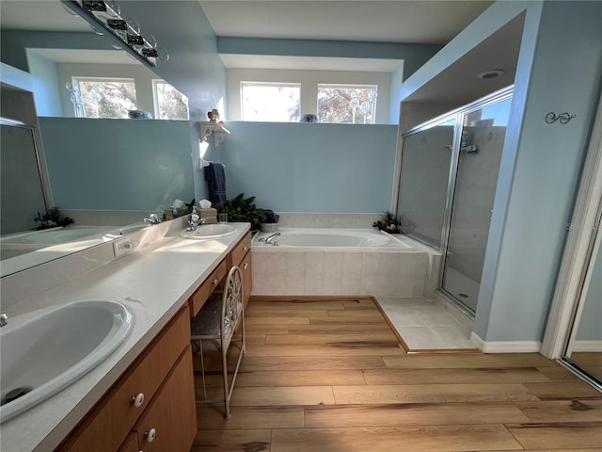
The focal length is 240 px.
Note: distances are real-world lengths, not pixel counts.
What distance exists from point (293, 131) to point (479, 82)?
2.03 meters

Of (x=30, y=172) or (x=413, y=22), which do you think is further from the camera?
(x=413, y=22)

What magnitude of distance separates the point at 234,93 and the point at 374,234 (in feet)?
8.60

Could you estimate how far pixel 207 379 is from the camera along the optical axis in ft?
4.90

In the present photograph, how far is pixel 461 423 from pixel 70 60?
2.50 meters

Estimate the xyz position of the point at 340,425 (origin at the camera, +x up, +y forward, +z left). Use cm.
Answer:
(-100, 121, -20)

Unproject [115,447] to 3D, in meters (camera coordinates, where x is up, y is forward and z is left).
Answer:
(-0.52, 0.56, 0.43)

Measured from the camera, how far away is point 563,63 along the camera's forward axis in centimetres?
137

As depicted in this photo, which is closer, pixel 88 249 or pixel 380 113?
pixel 88 249

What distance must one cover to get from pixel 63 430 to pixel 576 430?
2.08m

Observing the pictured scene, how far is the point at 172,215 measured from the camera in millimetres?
1887

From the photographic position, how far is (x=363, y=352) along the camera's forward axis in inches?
67.3

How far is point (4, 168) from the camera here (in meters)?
0.79

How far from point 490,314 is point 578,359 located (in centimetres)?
64

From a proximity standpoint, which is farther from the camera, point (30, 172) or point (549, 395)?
point (549, 395)

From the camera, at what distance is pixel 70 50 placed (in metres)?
1.03

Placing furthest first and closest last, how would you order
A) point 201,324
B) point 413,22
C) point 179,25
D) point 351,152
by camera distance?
point 351,152 > point 413,22 > point 179,25 > point 201,324

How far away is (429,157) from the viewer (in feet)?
9.54

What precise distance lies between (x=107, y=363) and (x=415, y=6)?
10.5 ft

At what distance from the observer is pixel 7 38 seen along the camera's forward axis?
79cm

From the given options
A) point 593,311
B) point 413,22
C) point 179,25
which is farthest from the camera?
point 413,22

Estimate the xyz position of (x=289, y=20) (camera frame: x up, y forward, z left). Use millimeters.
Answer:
(2073, 2426, 119)

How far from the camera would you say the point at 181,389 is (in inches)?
34.4
